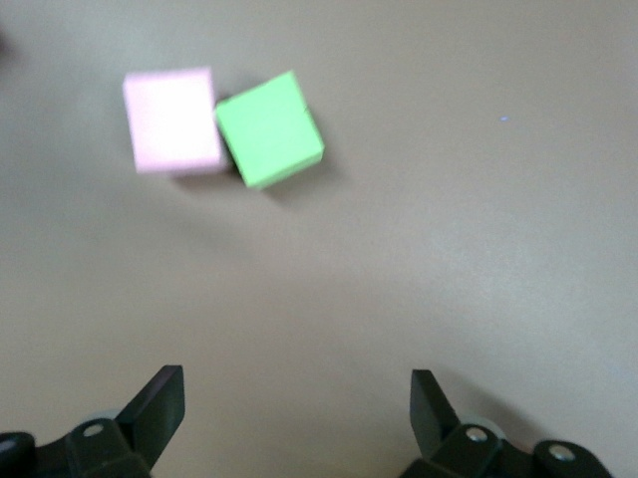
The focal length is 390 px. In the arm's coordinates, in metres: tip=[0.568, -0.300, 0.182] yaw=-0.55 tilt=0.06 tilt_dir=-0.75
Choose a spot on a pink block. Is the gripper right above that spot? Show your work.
Pink block: pixel (169, 104)
Going straight down, the gripper lands at: (298, 290)
Error right in the image ≈ -0.088 m
Error up in the image ≈ 0.150 m
Image right, in the arm's axes = (cos(yaw), sin(yaw)) = (cos(-0.55), sin(-0.55)) = (0.853, -0.523)
Image up, in the arm's axes = (-sin(yaw), cos(yaw)) = (0.523, 0.853)
Move = error right · image right + error up · image up = -0.088 · (0.853, -0.523) + 0.150 · (0.523, 0.853) = (0.003, 0.174) m
Goal = tip + move = (0.568, -0.300) + (0.003, 0.174) = (0.571, -0.126) m
Distance to move = √(0.003² + 0.174²) = 0.174 m
Lined up (within 0.02 m)? 0.174 ≥ 0.02, so no
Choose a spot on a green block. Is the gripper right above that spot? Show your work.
Green block: pixel (266, 124)
Going straight down, the gripper lands at: (298, 290)
Error right in the image ≈ -0.021 m
Error up in the image ≈ 0.135 m
Image right, in the arm's axes = (cos(yaw), sin(yaw)) = (cos(-0.55), sin(-0.55)) = (0.853, -0.523)
Image up, in the arm's axes = (-sin(yaw), cos(yaw)) = (0.523, 0.853)
Move = error right · image right + error up · image up = -0.021 · (0.853, -0.523) + 0.135 · (0.523, 0.853) = (0.053, 0.126) m
Goal = tip + move = (0.568, -0.300) + (0.053, 0.126) = (0.621, -0.174) m
Distance to move = √(0.053² + 0.126²) = 0.137 m
Lined up (within 0.02 m)? 0.137 ≥ 0.02, so no
